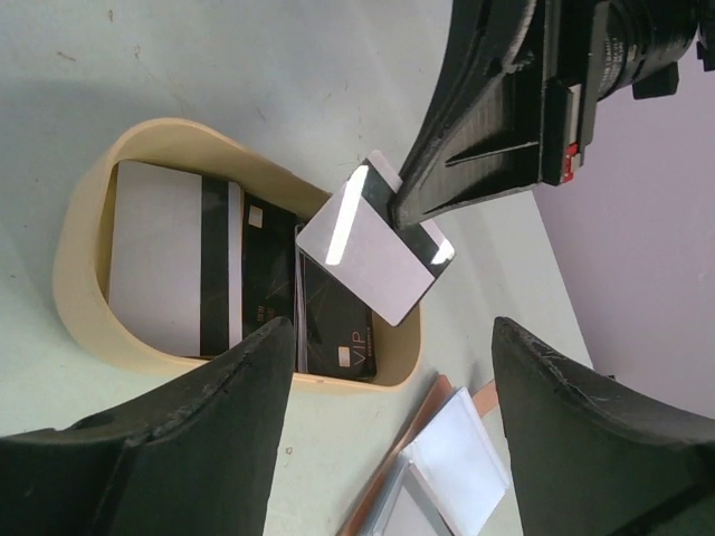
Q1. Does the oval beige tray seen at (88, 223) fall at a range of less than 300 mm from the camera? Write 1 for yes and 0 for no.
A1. 1

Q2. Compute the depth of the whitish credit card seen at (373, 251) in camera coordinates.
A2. About 229 mm.

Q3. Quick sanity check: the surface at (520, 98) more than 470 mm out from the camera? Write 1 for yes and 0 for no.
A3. 0

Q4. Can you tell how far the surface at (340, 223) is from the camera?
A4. About 214 mm.

